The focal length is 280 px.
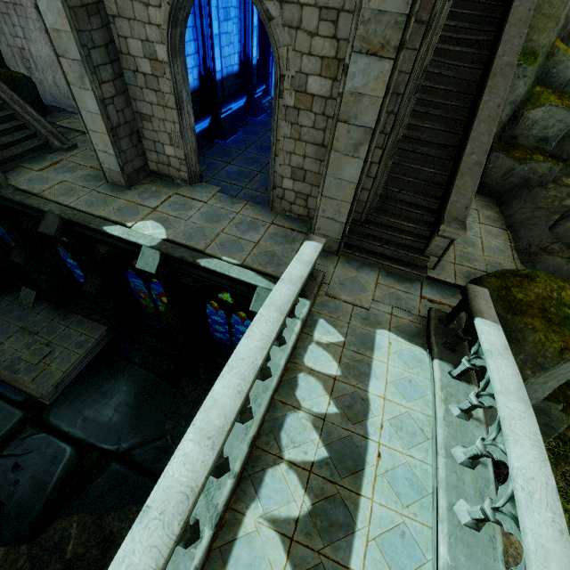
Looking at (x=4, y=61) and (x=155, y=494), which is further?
(x=4, y=61)

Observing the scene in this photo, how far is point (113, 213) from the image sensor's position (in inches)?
309

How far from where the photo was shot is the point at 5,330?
11922 millimetres

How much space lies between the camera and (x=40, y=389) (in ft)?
34.4

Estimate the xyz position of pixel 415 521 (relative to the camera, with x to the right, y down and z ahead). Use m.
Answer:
(1.65, 3.00, 3.61)

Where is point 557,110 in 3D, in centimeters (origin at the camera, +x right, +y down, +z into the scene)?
(828, -530, 867)

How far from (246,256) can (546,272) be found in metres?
7.75

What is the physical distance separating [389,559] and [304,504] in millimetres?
1110

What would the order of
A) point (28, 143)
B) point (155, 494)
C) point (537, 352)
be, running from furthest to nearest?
point (28, 143), point (537, 352), point (155, 494)

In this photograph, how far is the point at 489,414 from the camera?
652 cm

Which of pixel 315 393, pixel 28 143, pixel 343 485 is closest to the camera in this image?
pixel 343 485

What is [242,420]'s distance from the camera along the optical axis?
3.89m

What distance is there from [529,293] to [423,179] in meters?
3.59

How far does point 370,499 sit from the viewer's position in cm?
372

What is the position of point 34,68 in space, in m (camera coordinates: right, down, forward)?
(-10.07, -8.71, 11.45)

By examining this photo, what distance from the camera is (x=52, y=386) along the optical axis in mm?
10594

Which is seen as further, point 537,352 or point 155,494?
point 537,352

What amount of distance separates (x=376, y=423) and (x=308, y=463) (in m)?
1.24

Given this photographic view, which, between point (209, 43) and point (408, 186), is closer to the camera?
point (408, 186)

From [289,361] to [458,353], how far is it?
321cm

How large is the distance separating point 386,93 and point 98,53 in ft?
21.8

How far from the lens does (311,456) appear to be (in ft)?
13.1

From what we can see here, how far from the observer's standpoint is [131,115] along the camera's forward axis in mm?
7957
